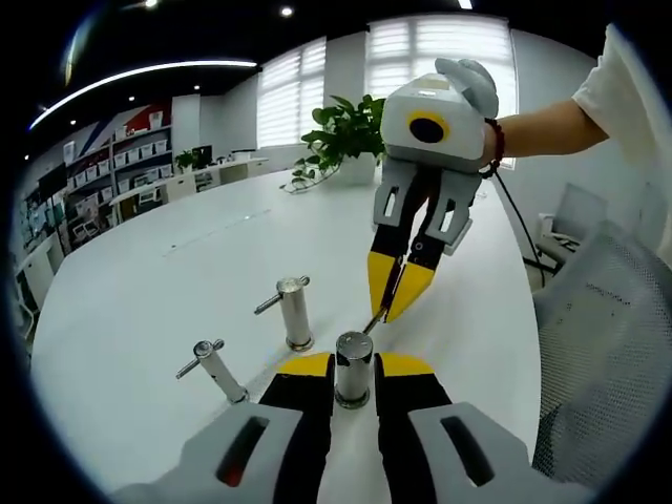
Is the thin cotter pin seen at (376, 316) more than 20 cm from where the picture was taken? no
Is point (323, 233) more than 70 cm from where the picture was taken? no
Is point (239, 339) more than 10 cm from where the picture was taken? yes
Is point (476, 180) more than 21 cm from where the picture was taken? no
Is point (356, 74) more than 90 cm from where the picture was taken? yes
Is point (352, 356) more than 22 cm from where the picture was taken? no
